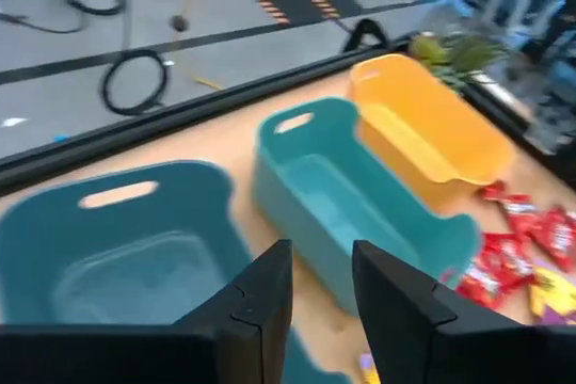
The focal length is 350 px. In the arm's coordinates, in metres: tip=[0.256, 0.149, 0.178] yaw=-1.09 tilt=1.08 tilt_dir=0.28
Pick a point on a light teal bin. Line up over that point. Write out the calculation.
Light teal bin: at (332, 197)
Going straight down, the gripper lands at: (222, 380)
Gap right in the image ≈ 0.093 m
Gap up in the image ≈ 0.185 m
Image right, in the arm's axes = (cos(yaw), sin(yaw)) = (cos(-1.09), sin(-1.09)) = (0.462, -0.887)
Image up, in the arm's axes = (-sin(yaw), cos(yaw)) = (0.887, 0.462)
Move = gap right × image right + gap up × image up = 0.093 × (0.462, -0.887) + 0.185 × (0.887, 0.462) = (0.207, 0.003) m
Target = tip + move = (0.256, 0.149) + (0.207, 0.003) = (0.463, 0.152) m
Length of the move = √(0.207² + 0.003²) = 0.207 m
Already lined up (within 0.02 m)? 0.207 ≥ 0.02, so no
